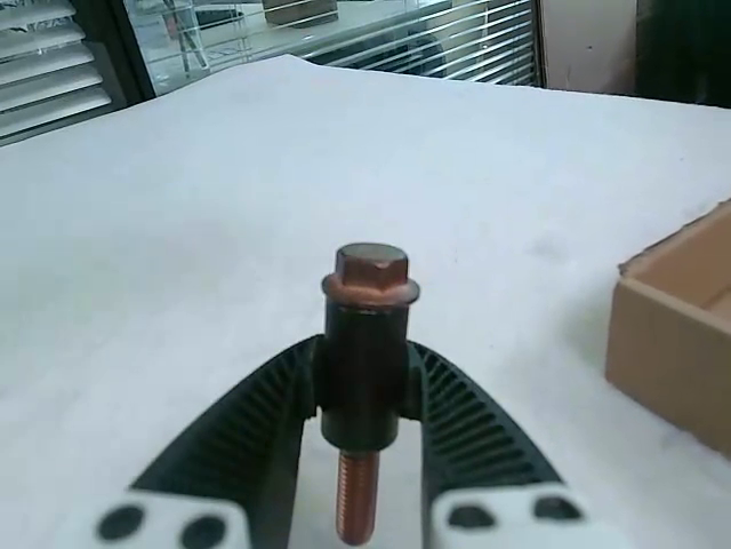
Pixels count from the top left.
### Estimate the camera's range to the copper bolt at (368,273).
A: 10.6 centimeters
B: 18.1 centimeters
A

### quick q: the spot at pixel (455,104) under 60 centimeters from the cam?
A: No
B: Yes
B

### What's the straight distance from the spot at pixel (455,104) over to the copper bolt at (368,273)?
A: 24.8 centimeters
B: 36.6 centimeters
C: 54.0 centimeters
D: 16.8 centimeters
B

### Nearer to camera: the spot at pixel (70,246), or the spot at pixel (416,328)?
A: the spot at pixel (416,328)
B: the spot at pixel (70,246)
A

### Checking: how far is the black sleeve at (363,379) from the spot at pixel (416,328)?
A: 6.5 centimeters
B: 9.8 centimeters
B

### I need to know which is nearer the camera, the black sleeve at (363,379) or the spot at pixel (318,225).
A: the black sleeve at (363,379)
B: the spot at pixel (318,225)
A

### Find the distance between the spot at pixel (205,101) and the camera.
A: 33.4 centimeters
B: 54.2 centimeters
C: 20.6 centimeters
B

